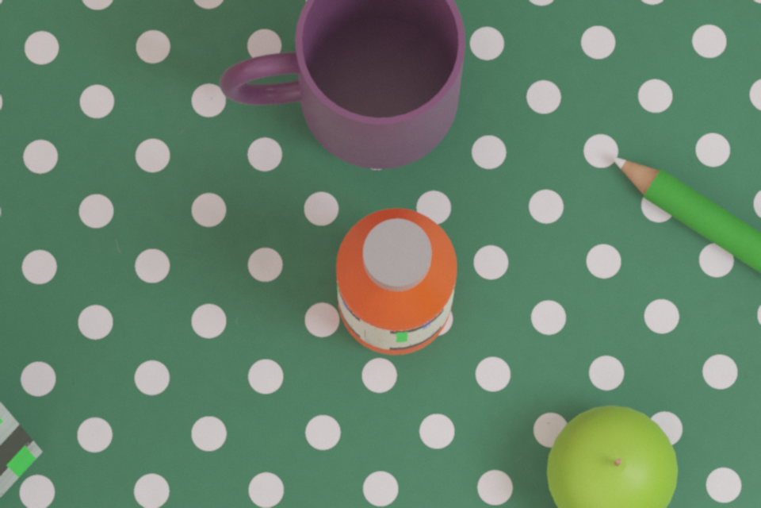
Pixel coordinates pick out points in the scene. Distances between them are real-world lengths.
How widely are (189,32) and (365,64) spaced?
8.7cm

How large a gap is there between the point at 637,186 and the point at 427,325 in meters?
0.136

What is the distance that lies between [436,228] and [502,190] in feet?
0.319

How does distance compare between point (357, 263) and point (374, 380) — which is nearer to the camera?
point (357, 263)

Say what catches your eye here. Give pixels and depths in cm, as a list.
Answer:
- mug [366,77]: 145.5 cm

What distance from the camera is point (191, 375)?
56.35 inches

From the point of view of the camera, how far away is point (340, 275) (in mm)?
1356

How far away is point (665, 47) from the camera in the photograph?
146.2 centimetres

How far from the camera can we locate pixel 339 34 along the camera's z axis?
1.458m

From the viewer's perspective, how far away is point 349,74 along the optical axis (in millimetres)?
1455

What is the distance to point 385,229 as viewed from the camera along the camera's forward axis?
1.326 meters

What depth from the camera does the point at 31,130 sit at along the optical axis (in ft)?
4.767

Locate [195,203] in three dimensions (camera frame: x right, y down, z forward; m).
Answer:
(-0.088, -0.024, 1.447)

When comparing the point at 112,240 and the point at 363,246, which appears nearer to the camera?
the point at 363,246

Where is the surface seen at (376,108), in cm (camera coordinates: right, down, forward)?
(-0.2, -7.0, 145.2)

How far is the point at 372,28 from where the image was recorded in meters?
1.459

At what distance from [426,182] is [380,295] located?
122mm
